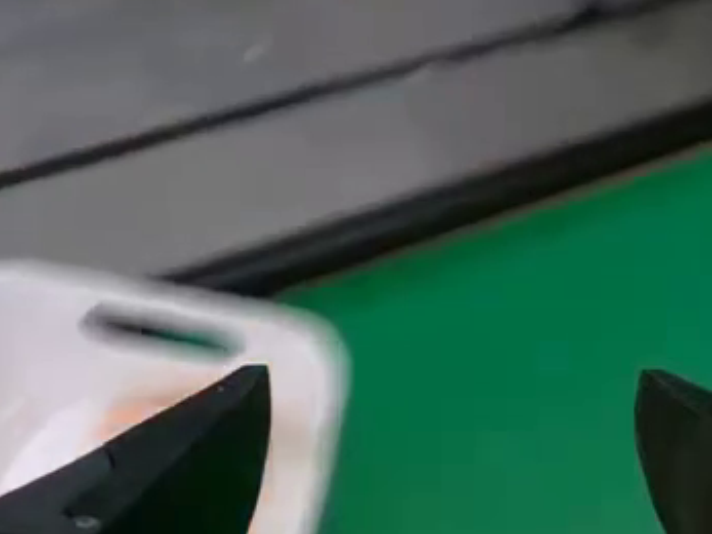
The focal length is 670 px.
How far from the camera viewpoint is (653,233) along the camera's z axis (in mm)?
349

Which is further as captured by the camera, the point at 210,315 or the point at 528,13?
the point at 528,13

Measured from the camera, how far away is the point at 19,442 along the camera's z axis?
0.837 ft

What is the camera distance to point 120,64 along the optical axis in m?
1.872

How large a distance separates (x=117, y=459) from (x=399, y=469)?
0.208m

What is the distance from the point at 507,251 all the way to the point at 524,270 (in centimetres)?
1.5

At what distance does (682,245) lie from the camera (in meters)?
0.344

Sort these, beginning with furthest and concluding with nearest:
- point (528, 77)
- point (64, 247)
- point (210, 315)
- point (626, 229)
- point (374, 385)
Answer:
point (528, 77)
point (64, 247)
point (626, 229)
point (374, 385)
point (210, 315)

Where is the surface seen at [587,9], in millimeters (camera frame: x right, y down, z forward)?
(730, -809, 2084)

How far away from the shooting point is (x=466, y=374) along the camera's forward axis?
0.298 metres

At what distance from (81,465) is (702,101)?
42.7cm

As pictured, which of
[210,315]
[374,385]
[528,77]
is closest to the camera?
[210,315]

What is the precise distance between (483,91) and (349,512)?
1684 mm

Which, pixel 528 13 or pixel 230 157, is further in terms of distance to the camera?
pixel 528 13

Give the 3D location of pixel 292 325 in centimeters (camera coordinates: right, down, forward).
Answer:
(-2.1, 1.9, 21.7)

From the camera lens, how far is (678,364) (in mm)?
297

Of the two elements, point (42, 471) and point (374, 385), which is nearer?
point (42, 471)

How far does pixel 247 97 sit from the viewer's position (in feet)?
5.834

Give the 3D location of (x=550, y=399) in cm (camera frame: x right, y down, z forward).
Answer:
(8.6, 5.8, 28.9)

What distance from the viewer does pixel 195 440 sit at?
0.261 feet

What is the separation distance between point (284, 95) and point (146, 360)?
5.318ft

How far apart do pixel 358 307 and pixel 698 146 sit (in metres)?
0.237

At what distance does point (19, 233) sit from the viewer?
147.5 centimetres
